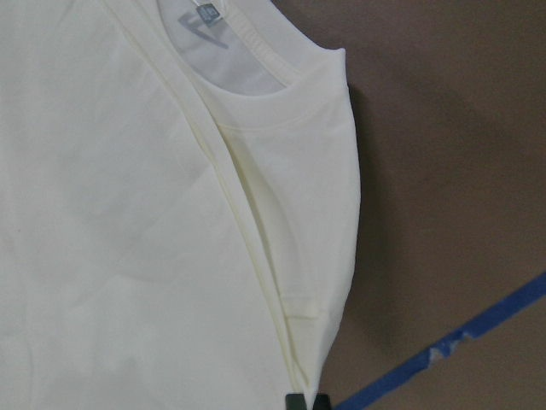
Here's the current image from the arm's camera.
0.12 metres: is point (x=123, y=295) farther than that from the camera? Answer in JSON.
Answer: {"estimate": true}
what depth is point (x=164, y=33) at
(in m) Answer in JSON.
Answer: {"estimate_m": 0.269}
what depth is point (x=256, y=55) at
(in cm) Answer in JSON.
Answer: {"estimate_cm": 25.1}
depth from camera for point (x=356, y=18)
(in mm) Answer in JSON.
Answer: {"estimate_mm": 231}
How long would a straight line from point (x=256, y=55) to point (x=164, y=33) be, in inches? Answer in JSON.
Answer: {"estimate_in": 2.7}
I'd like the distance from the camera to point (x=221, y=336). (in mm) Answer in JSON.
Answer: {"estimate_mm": 251}
